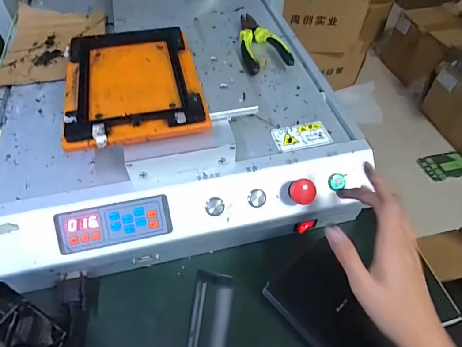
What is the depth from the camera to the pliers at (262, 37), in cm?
54.1
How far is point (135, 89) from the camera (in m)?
0.40
